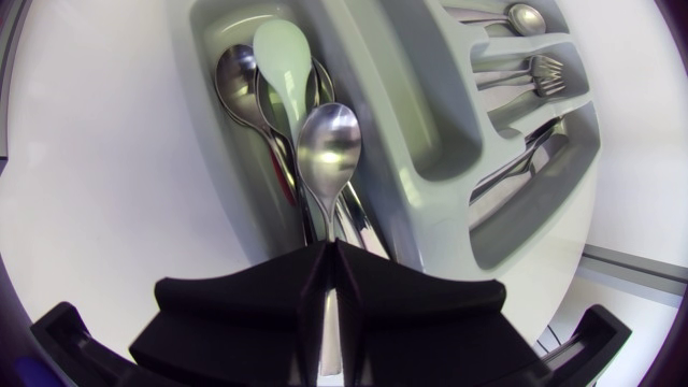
Depth of the point at [202, 58] from the viewer in centimetres? Format: JSON
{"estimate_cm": 8.8}
I'm wondering how far the point at [280, 197] is from the point at [283, 95]. [centimetres] Format: JSON
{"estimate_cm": 4.9}
Please report the distance between the lens and the point at [280, 197]. [centimetres] Format: JSON
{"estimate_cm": 11.7}
I'm wondering how far the steel spoon at [327, 145] is from the point at [460, 36]. [centimetres] Format: JSON
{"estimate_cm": 8.8}
Depth to the steel spoon at [327, 145], please. [centimetres] Format: JSON
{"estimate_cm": 9.7}
